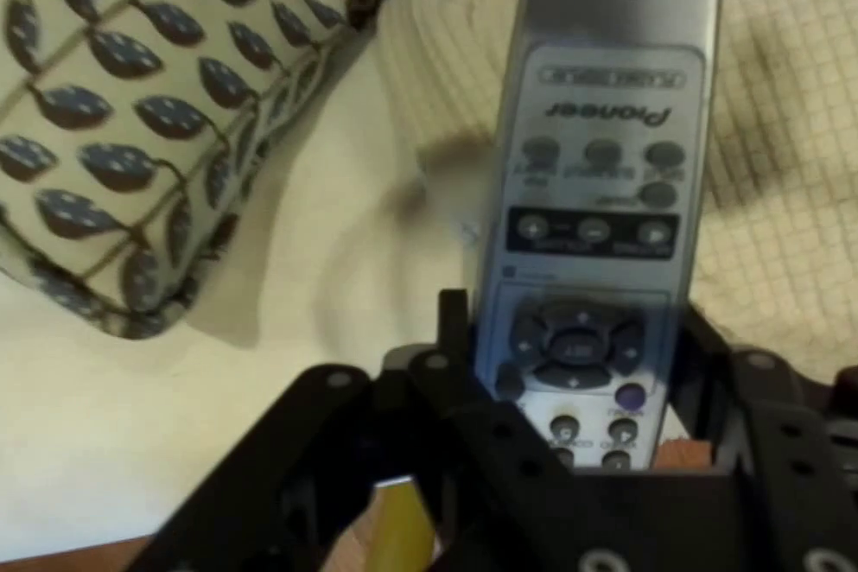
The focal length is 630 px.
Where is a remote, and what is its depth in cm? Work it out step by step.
Location: (606, 102)
Endpoints: (496, 189), (698, 216)
Size in the image = √((698 − 496)² + (216 − 189)²) = 204 px
True size ≈ 4.4 cm
Distance = focal length × true size / size in the image = 630 × 4.4 / 204 = 13.6 cm
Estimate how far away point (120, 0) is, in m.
0.180
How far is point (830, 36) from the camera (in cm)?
19.3
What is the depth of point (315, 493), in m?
0.099
